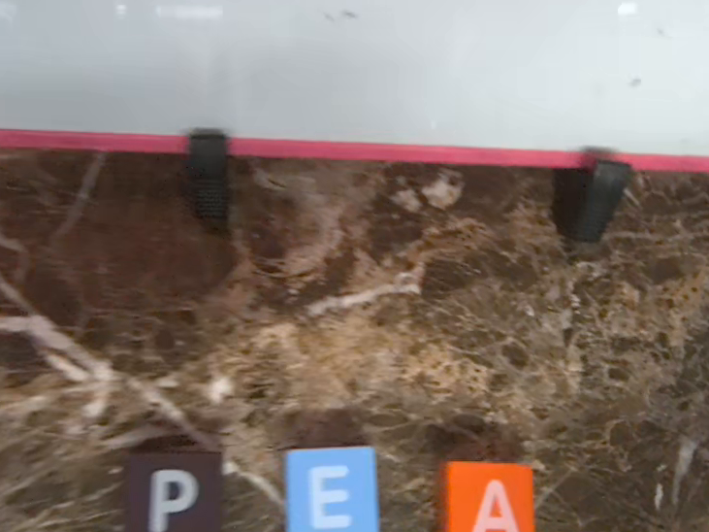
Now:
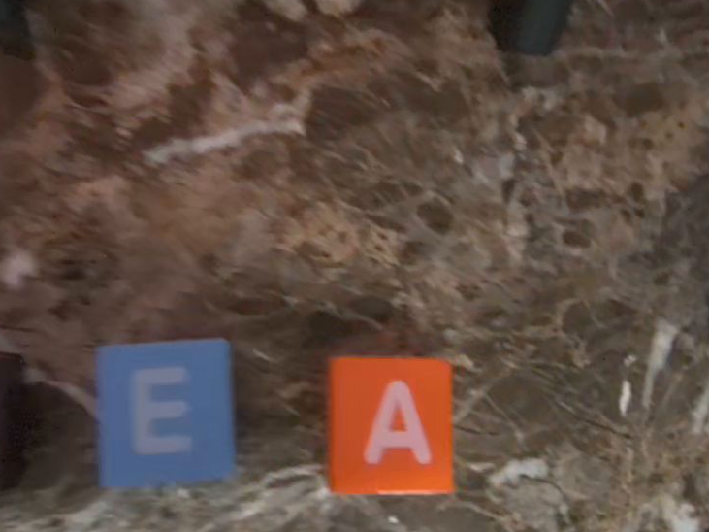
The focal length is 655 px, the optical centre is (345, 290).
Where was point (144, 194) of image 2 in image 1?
[307, 336]
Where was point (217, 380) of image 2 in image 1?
[368, 475]
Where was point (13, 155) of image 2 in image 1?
[217, 307]
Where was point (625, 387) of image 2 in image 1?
[658, 488]
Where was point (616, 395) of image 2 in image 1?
[652, 494]
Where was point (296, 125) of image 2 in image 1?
[414, 287]
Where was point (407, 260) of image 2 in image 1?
[495, 388]
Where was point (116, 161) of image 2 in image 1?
[288, 312]
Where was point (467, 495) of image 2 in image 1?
out of view
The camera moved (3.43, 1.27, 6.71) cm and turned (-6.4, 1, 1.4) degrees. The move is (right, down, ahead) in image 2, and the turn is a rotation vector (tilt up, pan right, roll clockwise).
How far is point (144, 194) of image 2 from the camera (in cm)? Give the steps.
Match in image 1: (307, 336)
Lens distortion: small
Without the rotation = (307, 336) rotated by (6.4, -1, -1.4) degrees = (296, 264)
Disparity in x = 296 - 144 = 152 px
Pixels from centre = 296 - 345 = -49 px
Depth = (focal length * move right - pixels from centre * move ahead) / disparity = (655 * 3.43 - (-49) * 6.71) / 152 = (2246.65 - (-328.79)) / 152 = 2575.44 / 152 = 16.9 cm
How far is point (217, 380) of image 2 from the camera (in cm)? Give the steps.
Match in image 1: (368, 475)
Lens distortion: small, but non-square pixels can throw off triangulation
Estimated depth ~ 15.2 cm
